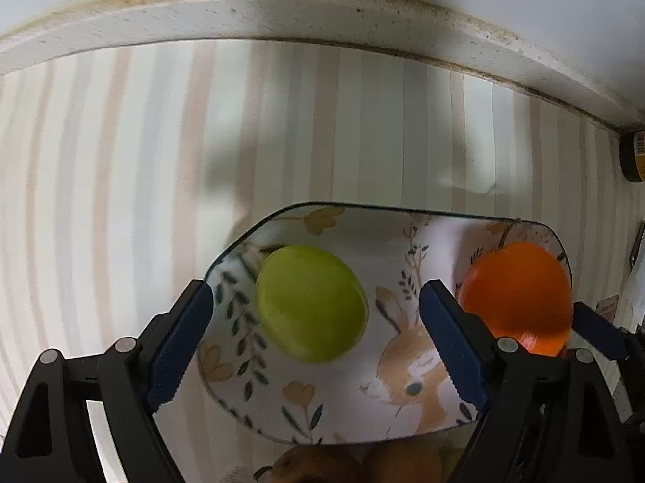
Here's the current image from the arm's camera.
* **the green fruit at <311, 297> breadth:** 4.9 cm
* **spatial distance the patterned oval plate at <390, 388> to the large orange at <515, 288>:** 10.9 cm
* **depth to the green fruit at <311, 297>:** 11.9 cm
